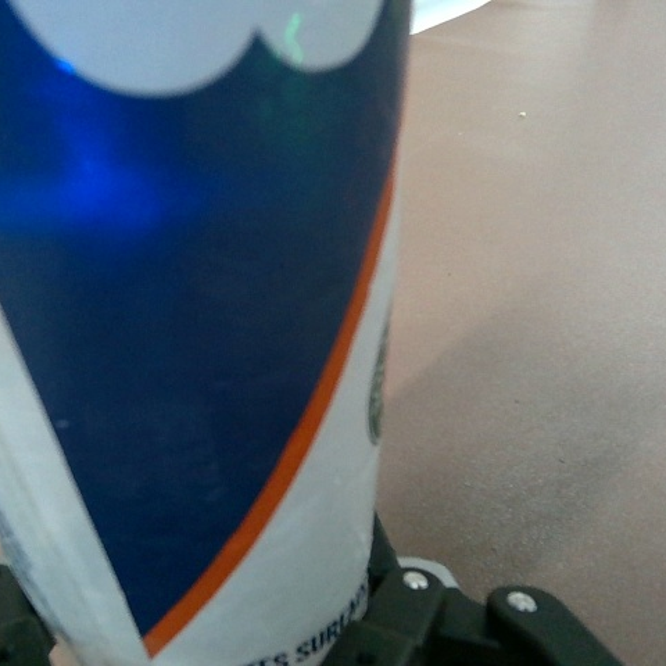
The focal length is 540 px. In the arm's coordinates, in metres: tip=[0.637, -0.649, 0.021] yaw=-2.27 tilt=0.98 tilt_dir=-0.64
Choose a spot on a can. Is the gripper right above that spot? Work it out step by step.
Can: at (107, 218)
Where the gripper would land: (234, 577)
Error right in the image ≈ 0.010 m (measured parallel to the ground, though from here the point appears left of the landing spot)
Error up in the image ≈ -0.043 m (measured parallel to the ground, though from here the point appears above the landing spot)
Image right, in the arm's axes = (cos(yaw), sin(yaw)) = (cos(-2.27), sin(-2.27)) = (-0.644, -0.765)
Image up, in the arm's axes = (-sin(yaw), cos(yaw)) = (0.765, -0.644)
Move = error right × image right + error up × image up = 0.010 × (-0.644, -0.765) + (-0.043) × (0.765, -0.644) = (-0.039, 0.020) m
Target = tip + move = (0.637, -0.649) + (-0.039, 0.020) = (0.598, -0.629) m
Distance to move = √((-0.039)² + 0.020²) = 0.044 m
Lined up (within 0.02 m)? 0.044 ≥ 0.02, so no
